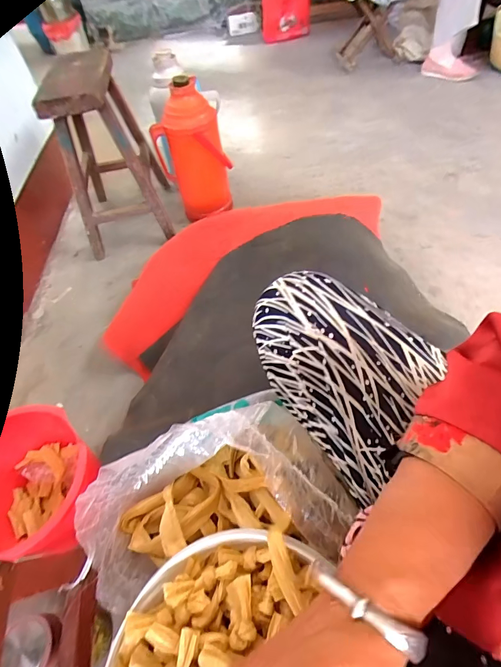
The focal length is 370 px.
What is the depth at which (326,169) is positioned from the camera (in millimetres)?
1318

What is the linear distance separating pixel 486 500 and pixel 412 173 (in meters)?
1.27

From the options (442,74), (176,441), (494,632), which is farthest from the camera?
(442,74)

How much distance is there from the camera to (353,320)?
0.37 m

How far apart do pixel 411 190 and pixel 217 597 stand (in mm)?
1195

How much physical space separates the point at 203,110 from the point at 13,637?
3.637ft

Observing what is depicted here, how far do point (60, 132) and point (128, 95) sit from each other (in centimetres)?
122.0

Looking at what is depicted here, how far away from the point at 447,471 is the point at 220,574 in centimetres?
29.2

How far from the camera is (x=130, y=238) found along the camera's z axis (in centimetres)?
124.3

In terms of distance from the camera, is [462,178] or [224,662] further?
[462,178]

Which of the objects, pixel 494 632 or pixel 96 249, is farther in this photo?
pixel 96 249

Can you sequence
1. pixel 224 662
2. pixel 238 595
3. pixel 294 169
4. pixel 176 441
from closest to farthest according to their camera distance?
pixel 224 662 → pixel 238 595 → pixel 176 441 → pixel 294 169

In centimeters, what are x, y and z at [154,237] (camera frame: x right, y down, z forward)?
(-31.7, -31.9, 121.6)

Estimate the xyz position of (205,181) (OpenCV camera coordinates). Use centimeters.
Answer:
(-13.8, -46.6, 112.3)

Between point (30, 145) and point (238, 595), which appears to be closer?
point (238, 595)

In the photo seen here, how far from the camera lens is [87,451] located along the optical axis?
559 millimetres

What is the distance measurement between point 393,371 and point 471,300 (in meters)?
0.70

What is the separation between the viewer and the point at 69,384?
84.0cm

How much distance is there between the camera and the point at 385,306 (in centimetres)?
70.7

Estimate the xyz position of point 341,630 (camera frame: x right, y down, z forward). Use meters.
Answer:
(0.039, 0.128, 0.158)

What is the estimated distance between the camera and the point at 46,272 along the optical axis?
3.741 ft

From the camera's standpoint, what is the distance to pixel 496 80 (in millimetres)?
1709

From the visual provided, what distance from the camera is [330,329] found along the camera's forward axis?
14.31 inches
